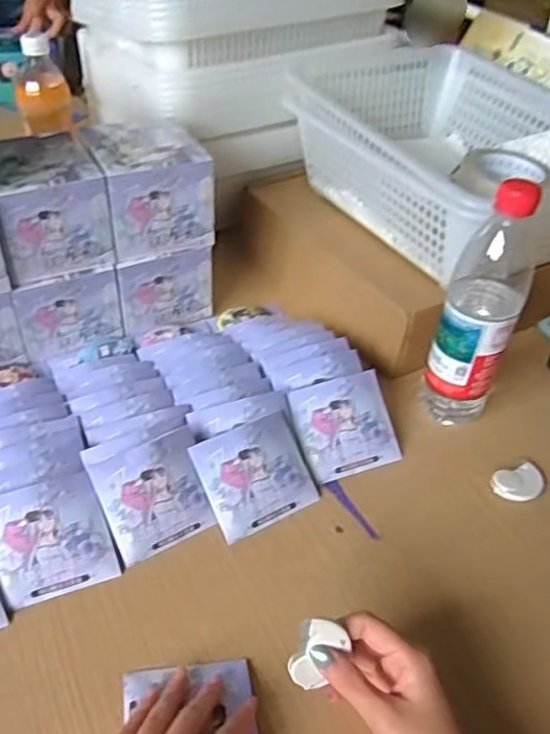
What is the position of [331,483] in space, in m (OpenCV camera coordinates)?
(0.049, 0.106, 0.579)

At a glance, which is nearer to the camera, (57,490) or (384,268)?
(57,490)

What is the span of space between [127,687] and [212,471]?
0.592 feet

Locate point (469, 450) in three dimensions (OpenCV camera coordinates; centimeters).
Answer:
(18.1, 8.2, 62.9)

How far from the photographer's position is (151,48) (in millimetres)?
751

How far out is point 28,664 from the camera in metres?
0.432

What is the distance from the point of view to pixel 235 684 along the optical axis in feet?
1.386

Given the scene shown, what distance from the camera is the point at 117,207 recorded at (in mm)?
638

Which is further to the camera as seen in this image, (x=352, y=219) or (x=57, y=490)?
(x=352, y=219)

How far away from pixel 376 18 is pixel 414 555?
2.089 feet

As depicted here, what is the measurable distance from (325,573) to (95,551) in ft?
0.596

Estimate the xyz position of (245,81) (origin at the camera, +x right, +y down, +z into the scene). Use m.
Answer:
(-0.035, -0.297, 0.753)

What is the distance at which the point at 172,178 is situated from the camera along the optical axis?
2.117 feet

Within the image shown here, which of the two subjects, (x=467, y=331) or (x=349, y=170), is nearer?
(x=467, y=331)

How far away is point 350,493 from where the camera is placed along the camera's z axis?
1.880 ft

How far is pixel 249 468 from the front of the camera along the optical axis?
1.771 feet

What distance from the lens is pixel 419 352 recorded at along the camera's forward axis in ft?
2.162

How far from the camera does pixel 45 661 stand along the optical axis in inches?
17.10

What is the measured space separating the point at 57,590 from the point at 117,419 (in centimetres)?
15.5

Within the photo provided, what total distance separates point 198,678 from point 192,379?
0.900ft

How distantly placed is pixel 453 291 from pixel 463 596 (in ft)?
0.850

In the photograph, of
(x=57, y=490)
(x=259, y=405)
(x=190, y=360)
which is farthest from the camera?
(x=190, y=360)

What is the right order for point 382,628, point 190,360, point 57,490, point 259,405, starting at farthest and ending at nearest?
1. point 190,360
2. point 259,405
3. point 57,490
4. point 382,628
